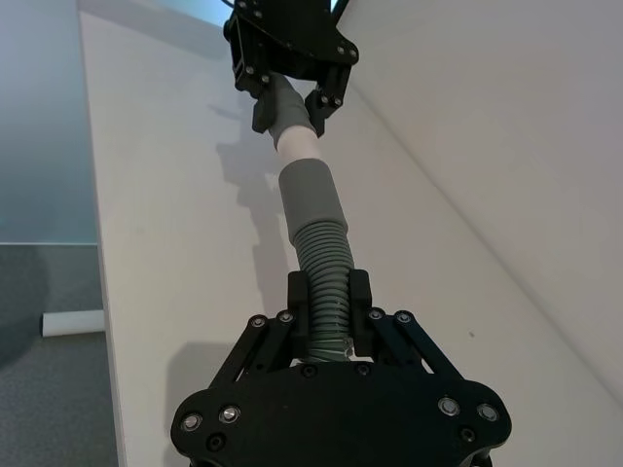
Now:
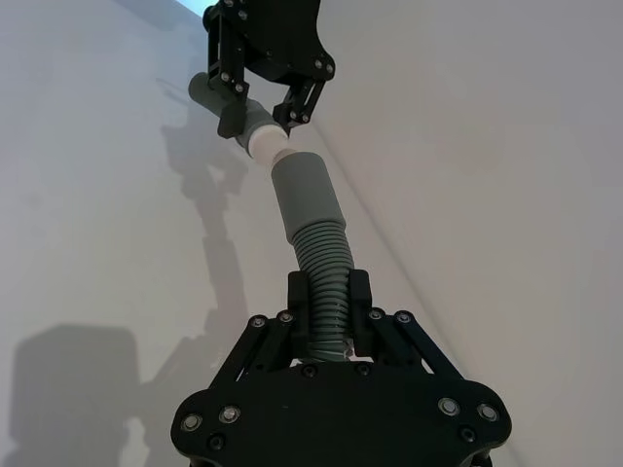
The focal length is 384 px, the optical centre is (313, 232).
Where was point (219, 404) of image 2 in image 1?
on the gripper
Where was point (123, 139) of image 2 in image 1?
[183, 162]
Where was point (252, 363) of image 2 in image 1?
on the gripper
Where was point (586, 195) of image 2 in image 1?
out of view
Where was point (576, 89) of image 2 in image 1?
out of view
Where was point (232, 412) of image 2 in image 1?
on the gripper
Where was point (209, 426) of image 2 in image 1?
on the gripper
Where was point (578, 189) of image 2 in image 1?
out of view
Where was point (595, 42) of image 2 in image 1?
out of view
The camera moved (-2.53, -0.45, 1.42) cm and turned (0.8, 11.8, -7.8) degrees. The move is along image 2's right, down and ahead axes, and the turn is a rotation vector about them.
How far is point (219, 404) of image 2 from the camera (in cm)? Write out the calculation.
Same point in image 1: it moves with the camera, so can't triangulate
Depth ≈ 11.1 cm
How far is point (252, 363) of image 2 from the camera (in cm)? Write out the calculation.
Same point in image 1: it moves with the camera, so can't triangulate
Depth ≈ 13.9 cm
